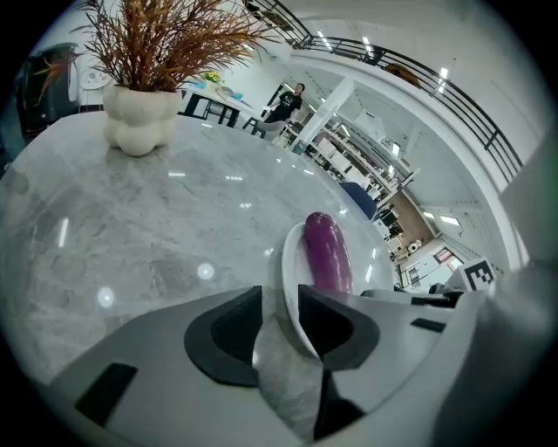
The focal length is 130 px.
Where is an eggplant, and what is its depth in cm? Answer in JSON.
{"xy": [328, 254], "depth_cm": 15.8}
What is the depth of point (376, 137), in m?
1.84
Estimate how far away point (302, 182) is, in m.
0.38
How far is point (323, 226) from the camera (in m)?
0.17
